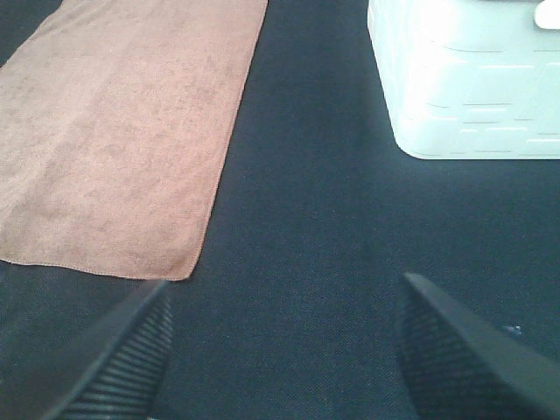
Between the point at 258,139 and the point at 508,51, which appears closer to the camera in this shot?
the point at 508,51

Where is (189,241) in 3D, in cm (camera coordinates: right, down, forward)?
(-8.3, 4.2, 40.1)

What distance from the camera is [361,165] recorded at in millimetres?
451

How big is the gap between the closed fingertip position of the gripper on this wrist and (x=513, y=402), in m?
0.065

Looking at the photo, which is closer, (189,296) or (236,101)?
(189,296)

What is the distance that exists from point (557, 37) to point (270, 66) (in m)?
0.317

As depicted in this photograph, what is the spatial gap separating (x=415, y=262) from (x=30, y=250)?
0.340 metres

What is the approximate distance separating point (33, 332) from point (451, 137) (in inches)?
15.68

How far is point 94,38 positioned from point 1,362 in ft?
1.353

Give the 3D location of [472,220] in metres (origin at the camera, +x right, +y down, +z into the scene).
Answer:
(0.179, 0.023, 0.410)

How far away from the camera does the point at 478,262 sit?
0.384 metres

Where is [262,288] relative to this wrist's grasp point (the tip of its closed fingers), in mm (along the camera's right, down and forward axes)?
(-16, 48, 250)

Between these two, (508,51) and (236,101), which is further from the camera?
(236,101)

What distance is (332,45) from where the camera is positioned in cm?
57.8

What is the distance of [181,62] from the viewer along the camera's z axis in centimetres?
55.2

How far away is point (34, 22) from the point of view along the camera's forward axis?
59.2 centimetres

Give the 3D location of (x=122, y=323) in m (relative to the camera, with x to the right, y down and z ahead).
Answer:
(-0.032, 0.026, 0.091)

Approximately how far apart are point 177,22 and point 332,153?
310 millimetres

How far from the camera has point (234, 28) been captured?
598 millimetres

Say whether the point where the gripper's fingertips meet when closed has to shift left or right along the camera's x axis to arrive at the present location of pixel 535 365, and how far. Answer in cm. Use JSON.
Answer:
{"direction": "right", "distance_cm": 4.3}

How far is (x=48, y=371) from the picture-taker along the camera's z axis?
0.246 ft

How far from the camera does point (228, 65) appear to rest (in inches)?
21.64

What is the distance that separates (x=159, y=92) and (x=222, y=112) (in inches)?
3.28

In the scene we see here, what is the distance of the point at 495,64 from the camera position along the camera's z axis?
0.346 m

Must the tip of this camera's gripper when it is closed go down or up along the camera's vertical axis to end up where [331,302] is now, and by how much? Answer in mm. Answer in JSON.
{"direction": "down", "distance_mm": 58}
